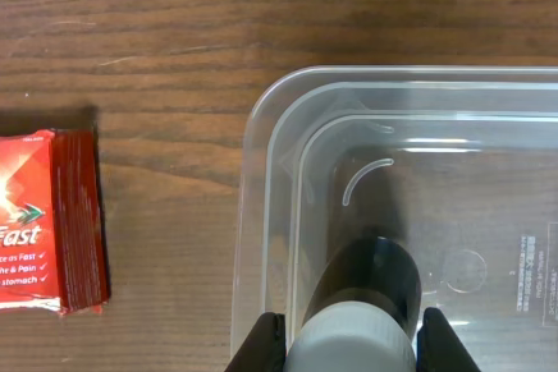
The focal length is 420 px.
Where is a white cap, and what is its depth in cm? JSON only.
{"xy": [350, 371], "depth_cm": 7.9}
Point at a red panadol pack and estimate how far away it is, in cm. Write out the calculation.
Position in the image: (14, 246)
Edge pixels: (3, 139), (16, 307)
Size in pixels = sqrt((16 - 3)^2 + (307 - 139)^2) = 169 px
Actual size: about 7.3 cm
Depth = focal length * actual size / size in pixels = 420 * 7.3 / 169 = 18.1 cm
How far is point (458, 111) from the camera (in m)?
0.194
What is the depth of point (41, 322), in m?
0.213
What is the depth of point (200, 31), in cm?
20.6
